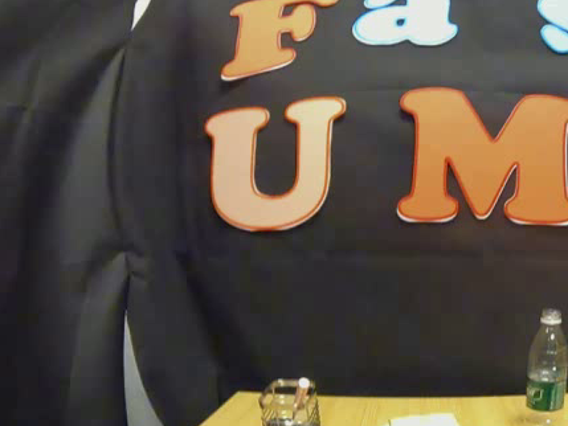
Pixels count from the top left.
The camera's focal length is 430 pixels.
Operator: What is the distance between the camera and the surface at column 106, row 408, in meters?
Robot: Approx. 0.777 meters
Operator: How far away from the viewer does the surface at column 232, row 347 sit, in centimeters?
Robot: Approx. 90.9 centimeters
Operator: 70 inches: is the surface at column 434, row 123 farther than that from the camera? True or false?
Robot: False
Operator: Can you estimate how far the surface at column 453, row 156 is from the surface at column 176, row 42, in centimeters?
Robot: Approx. 73.1 centimeters
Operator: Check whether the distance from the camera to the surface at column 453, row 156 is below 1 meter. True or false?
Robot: True
